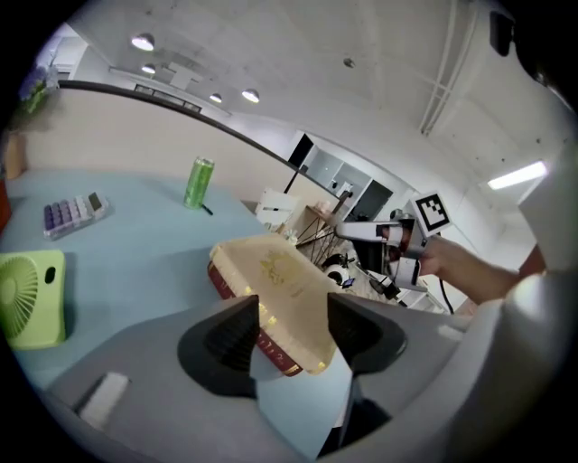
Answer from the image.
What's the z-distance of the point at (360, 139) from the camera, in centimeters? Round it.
Estimated at 260 cm.

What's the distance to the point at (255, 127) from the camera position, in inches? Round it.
170 in, roughly.

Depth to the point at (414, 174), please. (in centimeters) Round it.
221 cm or so.

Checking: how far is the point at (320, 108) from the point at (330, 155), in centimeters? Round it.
Looks like 205 cm.

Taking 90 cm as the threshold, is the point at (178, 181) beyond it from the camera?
No

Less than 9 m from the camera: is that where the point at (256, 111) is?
Yes

